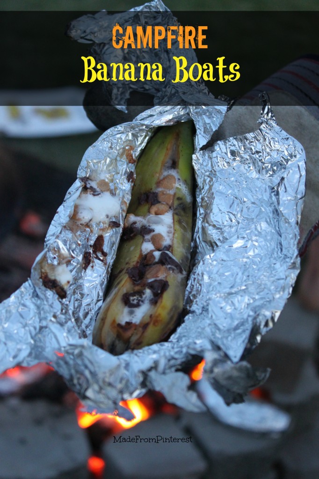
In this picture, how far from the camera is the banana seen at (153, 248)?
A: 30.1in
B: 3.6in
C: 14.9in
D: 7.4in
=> C
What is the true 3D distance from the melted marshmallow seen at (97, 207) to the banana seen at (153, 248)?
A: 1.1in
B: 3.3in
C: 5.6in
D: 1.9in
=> D
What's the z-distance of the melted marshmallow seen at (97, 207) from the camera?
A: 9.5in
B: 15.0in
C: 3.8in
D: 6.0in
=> B
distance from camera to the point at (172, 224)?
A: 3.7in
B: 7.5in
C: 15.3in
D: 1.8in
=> C
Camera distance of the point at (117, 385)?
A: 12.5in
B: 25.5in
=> A
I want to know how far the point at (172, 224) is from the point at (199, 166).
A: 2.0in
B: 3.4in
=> A
